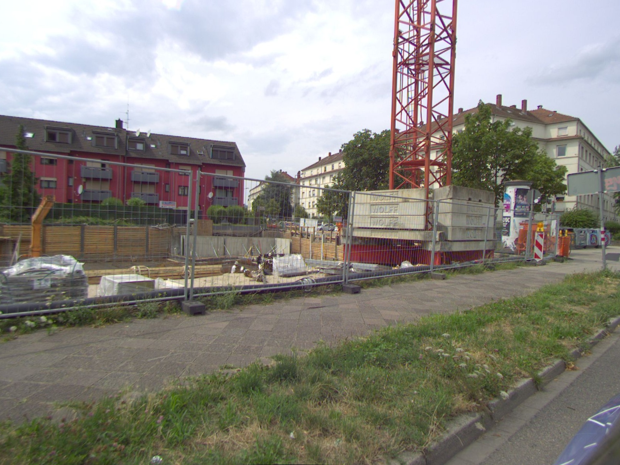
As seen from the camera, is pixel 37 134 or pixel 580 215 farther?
pixel 37 134

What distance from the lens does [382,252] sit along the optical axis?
18.3m

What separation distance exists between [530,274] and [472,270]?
4.92 feet

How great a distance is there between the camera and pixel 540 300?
284 inches

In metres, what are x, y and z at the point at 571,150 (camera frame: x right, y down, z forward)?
(36.01, -10.86, 54.79)

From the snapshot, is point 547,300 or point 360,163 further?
point 360,163

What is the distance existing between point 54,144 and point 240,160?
2400 centimetres

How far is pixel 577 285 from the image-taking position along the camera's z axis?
30.1 ft

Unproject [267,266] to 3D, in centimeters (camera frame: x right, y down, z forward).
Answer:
(-154, 118, 1375)

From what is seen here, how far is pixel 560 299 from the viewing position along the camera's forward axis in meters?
7.50

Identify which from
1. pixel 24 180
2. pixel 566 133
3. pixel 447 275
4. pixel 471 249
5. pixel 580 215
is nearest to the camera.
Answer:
pixel 447 275

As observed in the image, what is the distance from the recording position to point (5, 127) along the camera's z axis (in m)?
45.8

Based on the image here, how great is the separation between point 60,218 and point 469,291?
37951 mm

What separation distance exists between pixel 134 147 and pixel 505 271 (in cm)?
5102

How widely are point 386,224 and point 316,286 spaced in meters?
9.17

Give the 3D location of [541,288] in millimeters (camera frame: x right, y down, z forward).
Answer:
(5085, 1175, 8758)

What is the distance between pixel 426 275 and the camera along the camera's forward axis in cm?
1013

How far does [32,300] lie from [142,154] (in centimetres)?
5032

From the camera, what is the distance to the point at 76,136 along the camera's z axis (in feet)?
160

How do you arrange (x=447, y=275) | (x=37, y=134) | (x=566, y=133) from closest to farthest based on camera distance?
(x=447, y=275) < (x=37, y=134) < (x=566, y=133)

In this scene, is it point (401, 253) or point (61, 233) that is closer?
point (401, 253)

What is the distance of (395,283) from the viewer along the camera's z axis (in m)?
8.84

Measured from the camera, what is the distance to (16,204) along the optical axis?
1288 inches
